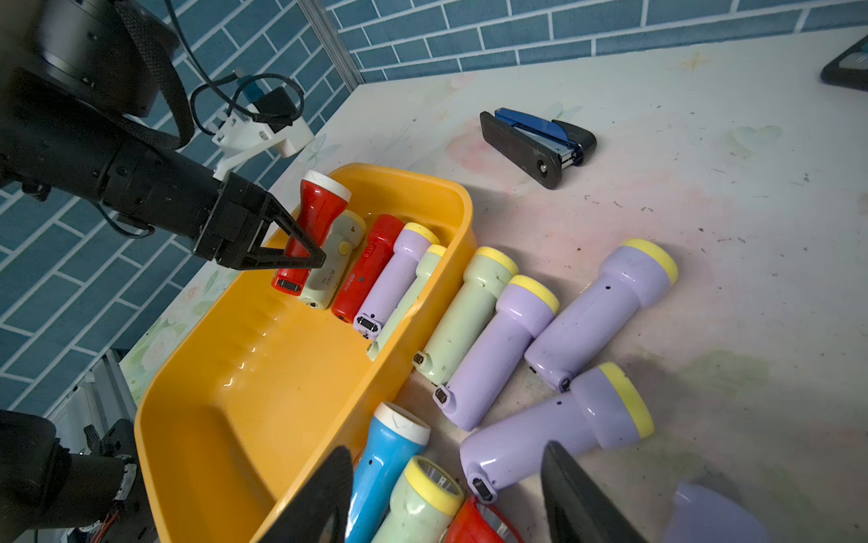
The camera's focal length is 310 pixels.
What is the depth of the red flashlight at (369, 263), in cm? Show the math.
Physical size ≈ 12.3 cm
Edges: (341, 320), (394, 216)
Size in pixels = √((394 − 341)² + (320 − 216)²) = 117 px
Distance = focal length × physical size / size in pixels = 310 × 12.3 / 117 = 32.6 cm
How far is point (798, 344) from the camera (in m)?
0.201
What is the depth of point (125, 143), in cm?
20.4
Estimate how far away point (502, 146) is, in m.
0.397
